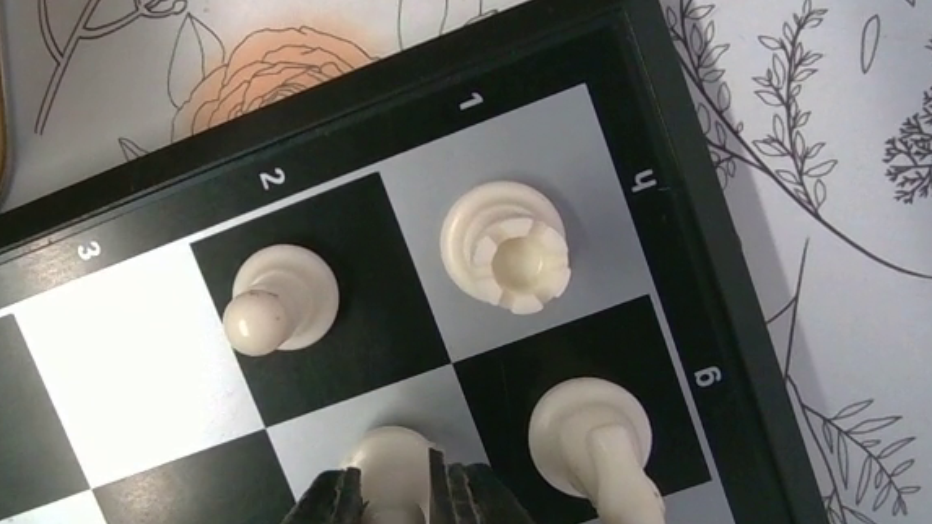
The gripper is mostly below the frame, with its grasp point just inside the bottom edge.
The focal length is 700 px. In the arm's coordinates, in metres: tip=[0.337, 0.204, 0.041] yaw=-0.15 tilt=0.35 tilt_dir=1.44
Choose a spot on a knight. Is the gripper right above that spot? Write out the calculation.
Knight: pixel (604, 458)
Where the gripper would land: (410, 507)
Gap right in the picture ~ 0.024 m
Gap up in the picture ~ 0.012 m
Picture right, in the arm's axes = (cos(yaw), sin(yaw)) = (cos(-0.15), sin(-0.15)) = (0.989, -0.149)
Picture up, in the arm's axes = (-sin(yaw), cos(yaw)) = (0.149, 0.989)
Move = gap right * picture right + gap up * picture up = 0.024 * (0.989, -0.149) + 0.012 * (0.149, 0.989) = (0.026, 0.008) m
Goal = tip + move = (0.337, 0.204) + (0.026, 0.008) = (0.363, 0.212) m
Length of the move = sqrt(0.026**2 + 0.008**2) = 0.027 m
Lined up (within 0.02 m)? 0.027 >= 0.02, so no
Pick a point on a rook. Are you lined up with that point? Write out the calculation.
Rook: pixel (503, 244)
Where the gripper would land: (410, 507)
Gap right in the picture ~ 0.011 m
Gap up in the picture ~ 0.037 m
Picture right, in the arm's axes = (cos(yaw), sin(yaw)) = (cos(-0.15), sin(-0.15)) = (0.989, -0.149)
Picture up, in the arm's axes = (-sin(yaw), cos(yaw)) = (0.149, 0.989)
Move = gap right * picture right + gap up * picture up = 0.011 * (0.989, -0.149) + 0.037 * (0.149, 0.989) = (0.016, 0.035) m
Goal = tip + move = (0.337, 0.204) + (0.016, 0.035) = (0.353, 0.239) m
Length of the move = sqrt(0.016**2 + 0.035**2) = 0.038 m
Lined up (within 0.02 m)? 0.038 >= 0.02, so no
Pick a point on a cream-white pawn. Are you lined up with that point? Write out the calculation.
Cream-white pawn: pixel (391, 446)
Where the gripper would land: (410, 507)
Gap right in the picture ~ -0.004 m
Gap up in the picture ~ 0.004 m
Picture right, in the arm's axes = (cos(yaw), sin(yaw)) = (cos(-0.15), sin(-0.15)) = (0.989, -0.149)
Picture up, in the arm's axes = (-sin(yaw), cos(yaw)) = (0.149, 0.989)
Move = gap right * picture right + gap up * picture up = -0.004 * (0.989, -0.149) + 0.004 * (0.149, 0.989) = (-0.003, 0.005) m
Goal = tip + move = (0.337, 0.204) + (-0.003, 0.005) = (0.334, 0.209) m
Length of the move = sqrt((-0.003)**2 + 0.005**2) = 0.006 m
Lined up (within 0.02 m)? 0.006 < 0.02, so yes
